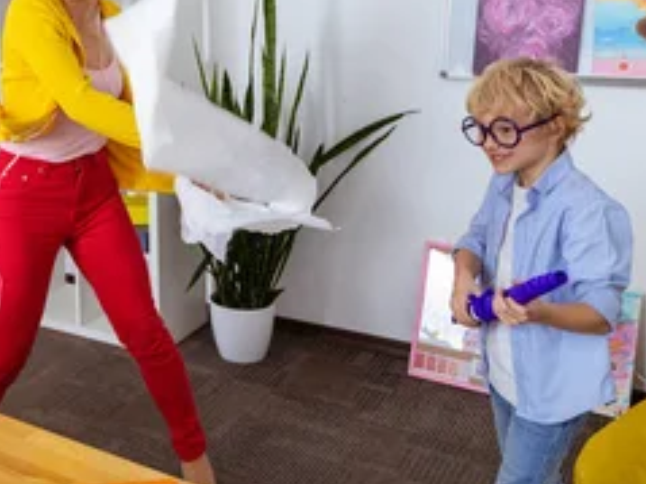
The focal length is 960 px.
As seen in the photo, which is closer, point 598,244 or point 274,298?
point 598,244

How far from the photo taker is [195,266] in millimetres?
3652

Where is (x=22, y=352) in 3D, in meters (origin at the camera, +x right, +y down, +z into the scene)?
(-0.67, 0.25, 2.09)

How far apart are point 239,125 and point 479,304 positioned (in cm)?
53

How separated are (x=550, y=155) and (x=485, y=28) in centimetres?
149

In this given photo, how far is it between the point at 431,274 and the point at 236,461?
1013mm

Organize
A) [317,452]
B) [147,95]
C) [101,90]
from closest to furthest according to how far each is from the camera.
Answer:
1. [147,95]
2. [101,90]
3. [317,452]

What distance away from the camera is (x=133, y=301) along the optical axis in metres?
2.11

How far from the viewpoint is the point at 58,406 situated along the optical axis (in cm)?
302

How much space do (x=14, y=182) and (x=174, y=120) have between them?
0.69 meters

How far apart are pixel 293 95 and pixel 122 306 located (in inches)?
61.6

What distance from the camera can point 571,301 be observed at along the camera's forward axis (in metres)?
1.67

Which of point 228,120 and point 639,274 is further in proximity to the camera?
point 639,274

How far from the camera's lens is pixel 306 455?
2.78m

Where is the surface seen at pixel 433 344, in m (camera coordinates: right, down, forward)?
(0.37, 0.35, 3.34)

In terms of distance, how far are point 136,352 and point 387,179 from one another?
151 centimetres

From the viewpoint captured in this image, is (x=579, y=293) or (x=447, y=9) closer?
(x=579, y=293)

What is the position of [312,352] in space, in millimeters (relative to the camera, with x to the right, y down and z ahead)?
(-45, 403, 3506)

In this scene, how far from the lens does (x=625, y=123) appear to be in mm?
3049

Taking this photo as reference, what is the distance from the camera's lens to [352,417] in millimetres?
3030

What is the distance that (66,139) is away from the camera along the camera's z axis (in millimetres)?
2051

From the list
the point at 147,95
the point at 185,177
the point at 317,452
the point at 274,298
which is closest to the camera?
the point at 147,95

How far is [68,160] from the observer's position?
2.06 meters
